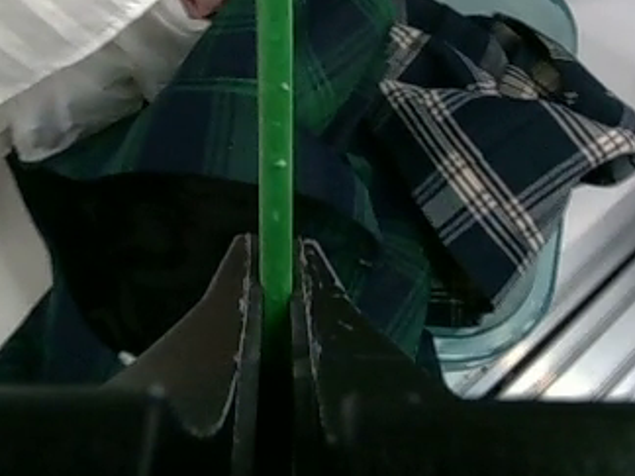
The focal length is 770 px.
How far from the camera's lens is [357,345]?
3.61 inches

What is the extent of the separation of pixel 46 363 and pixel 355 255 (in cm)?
19.1

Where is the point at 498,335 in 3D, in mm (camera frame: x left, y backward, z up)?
(-108, -472, -58)

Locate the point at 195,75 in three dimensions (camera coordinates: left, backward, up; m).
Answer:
(0.052, -0.315, 0.068)

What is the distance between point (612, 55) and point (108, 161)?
53.6 centimetres

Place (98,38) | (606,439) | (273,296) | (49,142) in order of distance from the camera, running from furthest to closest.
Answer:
(49,142), (98,38), (273,296), (606,439)

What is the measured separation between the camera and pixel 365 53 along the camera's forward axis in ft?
1.237

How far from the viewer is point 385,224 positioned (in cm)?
46.8

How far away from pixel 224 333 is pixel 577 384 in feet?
1.658

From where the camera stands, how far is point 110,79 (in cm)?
38.8

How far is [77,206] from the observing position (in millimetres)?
464

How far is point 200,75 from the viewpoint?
1.027 ft

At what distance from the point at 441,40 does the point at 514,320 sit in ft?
0.692

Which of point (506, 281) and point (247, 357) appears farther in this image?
point (506, 281)

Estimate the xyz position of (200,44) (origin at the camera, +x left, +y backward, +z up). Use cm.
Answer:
(5.1, -32.6, 8.5)

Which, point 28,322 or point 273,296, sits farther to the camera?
point 28,322

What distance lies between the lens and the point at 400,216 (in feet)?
1.552

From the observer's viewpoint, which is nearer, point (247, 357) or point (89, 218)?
point (247, 357)

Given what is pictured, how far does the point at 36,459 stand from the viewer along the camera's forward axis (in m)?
0.033

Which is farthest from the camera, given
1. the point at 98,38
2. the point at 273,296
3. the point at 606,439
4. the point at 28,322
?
the point at 28,322

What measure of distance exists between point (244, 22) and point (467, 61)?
24.2cm

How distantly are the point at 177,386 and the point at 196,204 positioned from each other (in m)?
0.362

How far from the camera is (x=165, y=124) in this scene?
12.57 inches
